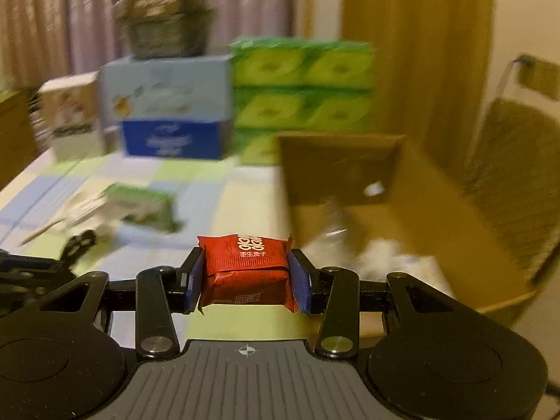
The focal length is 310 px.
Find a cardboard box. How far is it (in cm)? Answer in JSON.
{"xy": [189, 139], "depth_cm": 64.0}
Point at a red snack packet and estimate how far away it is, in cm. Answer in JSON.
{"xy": [246, 269], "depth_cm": 12.9}
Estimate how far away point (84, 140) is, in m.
0.641
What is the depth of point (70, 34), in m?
1.371
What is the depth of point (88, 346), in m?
0.050
